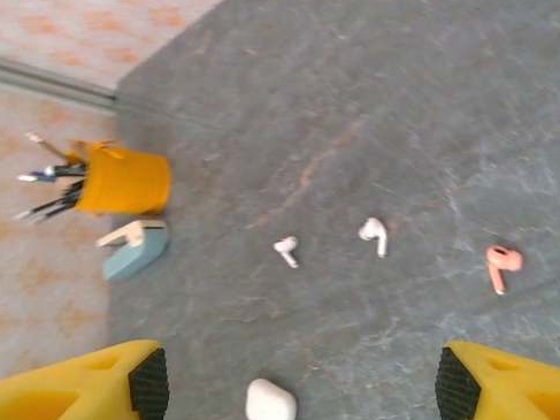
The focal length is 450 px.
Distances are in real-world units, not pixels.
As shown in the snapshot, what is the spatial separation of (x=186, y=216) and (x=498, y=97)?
41.5 cm

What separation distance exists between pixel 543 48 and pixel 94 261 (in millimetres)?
765

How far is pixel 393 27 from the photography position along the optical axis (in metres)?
0.392

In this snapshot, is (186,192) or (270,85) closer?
(270,85)

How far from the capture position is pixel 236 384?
50.1 cm

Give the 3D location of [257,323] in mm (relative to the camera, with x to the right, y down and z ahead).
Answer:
(-24, 121, 487)

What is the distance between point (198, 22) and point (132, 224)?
0.302 metres

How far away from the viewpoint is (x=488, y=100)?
325 millimetres

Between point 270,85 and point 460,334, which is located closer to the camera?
point 460,334

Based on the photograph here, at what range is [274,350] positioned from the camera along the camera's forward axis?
0.464m

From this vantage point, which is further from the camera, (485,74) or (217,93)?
(217,93)

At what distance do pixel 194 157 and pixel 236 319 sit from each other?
0.226m

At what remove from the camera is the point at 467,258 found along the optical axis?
12.88 inches

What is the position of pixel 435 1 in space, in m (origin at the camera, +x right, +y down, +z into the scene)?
(0.131, -0.175, 0.364)

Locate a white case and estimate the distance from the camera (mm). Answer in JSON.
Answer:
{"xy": [270, 409], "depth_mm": 432}

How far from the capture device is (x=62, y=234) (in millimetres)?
794

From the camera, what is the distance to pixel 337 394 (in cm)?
40.2

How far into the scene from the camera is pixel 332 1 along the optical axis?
0.450m
